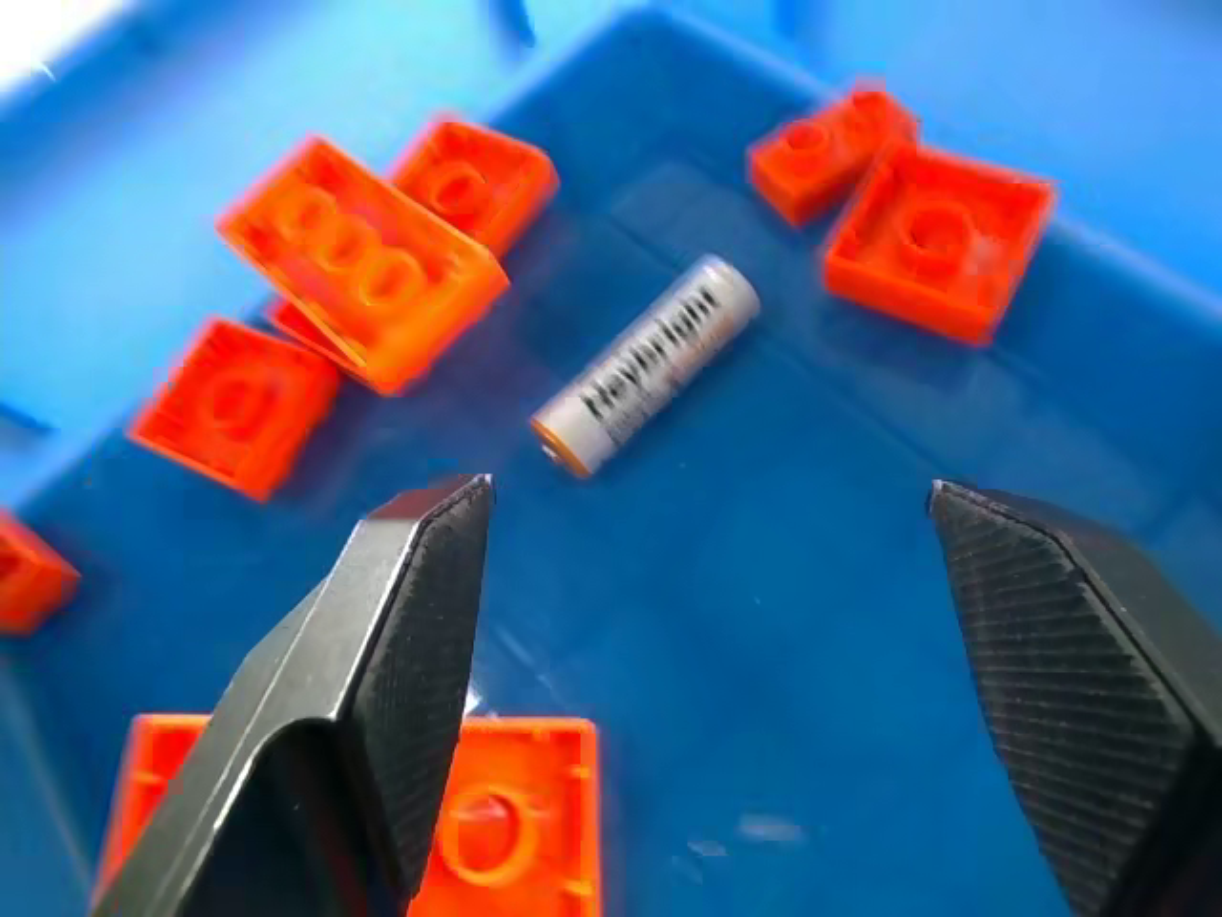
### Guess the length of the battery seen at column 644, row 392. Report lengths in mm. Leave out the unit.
50

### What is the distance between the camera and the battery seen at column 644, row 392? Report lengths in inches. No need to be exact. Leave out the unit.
6

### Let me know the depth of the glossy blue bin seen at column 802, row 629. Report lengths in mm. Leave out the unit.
124

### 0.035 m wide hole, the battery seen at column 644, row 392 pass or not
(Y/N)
Y

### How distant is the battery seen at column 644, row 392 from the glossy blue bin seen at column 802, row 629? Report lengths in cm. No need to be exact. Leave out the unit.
5

